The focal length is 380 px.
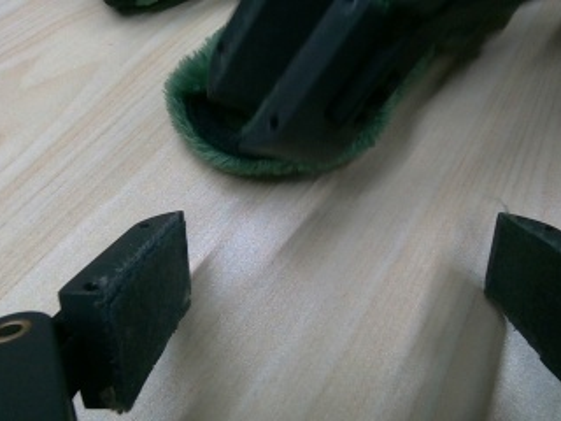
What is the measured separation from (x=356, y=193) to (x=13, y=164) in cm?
11.0

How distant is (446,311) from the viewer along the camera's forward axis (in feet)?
0.315

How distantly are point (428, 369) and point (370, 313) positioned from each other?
0.019 metres

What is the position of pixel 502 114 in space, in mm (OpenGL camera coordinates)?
(77, 33, -126)

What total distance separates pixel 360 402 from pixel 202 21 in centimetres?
14.9

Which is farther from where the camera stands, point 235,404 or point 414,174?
point 414,174

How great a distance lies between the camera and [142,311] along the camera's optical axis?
0.214 ft

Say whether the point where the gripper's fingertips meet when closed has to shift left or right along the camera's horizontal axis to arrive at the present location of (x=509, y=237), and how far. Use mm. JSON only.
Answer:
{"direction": "right", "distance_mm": 31}

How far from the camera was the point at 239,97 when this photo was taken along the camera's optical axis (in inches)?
3.96

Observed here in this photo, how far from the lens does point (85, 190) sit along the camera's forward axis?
0.120 meters

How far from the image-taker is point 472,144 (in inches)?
4.76

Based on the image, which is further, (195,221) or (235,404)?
(195,221)

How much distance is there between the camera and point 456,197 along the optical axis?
0.112 metres

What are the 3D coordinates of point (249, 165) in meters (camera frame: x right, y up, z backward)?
(-0.009, 0.013, -0.112)

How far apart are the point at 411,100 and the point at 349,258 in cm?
6.4

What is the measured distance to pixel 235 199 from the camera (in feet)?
0.380

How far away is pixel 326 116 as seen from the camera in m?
0.082

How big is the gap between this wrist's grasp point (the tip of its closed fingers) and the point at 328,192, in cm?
1.3

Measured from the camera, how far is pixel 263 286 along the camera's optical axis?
0.336 ft

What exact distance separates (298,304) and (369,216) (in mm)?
33

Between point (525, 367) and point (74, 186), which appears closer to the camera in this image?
point (525, 367)

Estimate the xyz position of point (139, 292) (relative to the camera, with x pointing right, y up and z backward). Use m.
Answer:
(-0.023, -0.014, -0.065)

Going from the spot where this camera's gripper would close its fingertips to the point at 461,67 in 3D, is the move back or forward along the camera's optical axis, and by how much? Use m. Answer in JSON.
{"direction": "forward", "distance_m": 0.026}

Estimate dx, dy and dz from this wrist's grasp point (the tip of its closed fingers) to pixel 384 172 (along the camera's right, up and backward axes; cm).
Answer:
(1.5, 1.8, -0.6)

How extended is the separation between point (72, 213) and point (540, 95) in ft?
0.529
